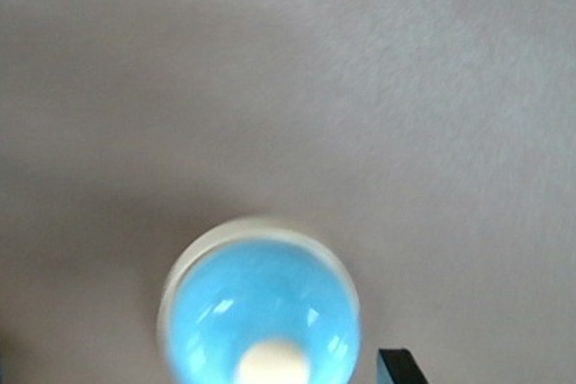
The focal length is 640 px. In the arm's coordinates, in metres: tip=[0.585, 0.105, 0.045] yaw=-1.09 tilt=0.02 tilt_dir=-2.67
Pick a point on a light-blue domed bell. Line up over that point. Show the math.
Light-blue domed bell: at (257, 320)
Where the gripper would land: (192, 326)
Offset right in the picture: about 0.019 m
Offset up in the picture: about 0.004 m
Picture right, in the arm's axes = (cos(yaw), sin(yaw)) = (cos(-1.09), sin(-1.09)) = (0.462, -0.887)
Picture up, in the arm's axes = (-sin(yaw), cos(yaw)) = (0.887, 0.462)
Move = offset right * picture right + offset up * picture up = 0.019 * (0.462, -0.887) + 0.004 * (0.887, 0.462) = (0.012, -0.015) m
Target = tip + move = (0.585, 0.105) + (0.012, -0.015) = (0.597, 0.090) m
Distance to move = sqrt(0.012^2 + (-0.015)^2) = 0.019 m
Already lined up (within 0.02 m)? 0.019 < 0.02, so yes
